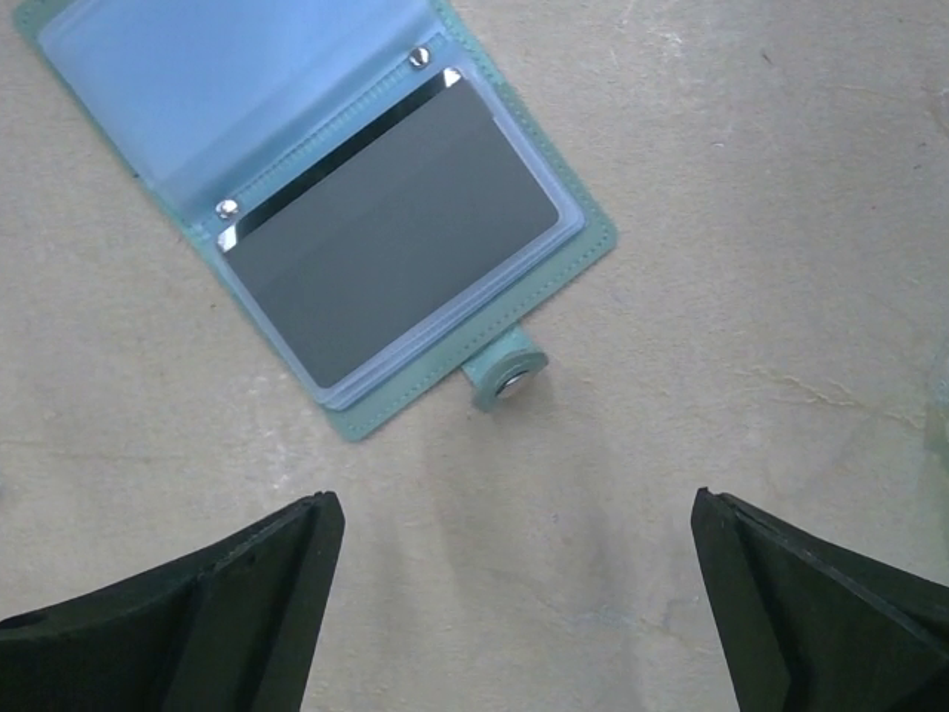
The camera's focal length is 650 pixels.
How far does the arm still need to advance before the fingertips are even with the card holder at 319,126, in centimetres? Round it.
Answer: 10 centimetres in the pointing direction.
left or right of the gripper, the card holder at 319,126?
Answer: Going by the photo, left.
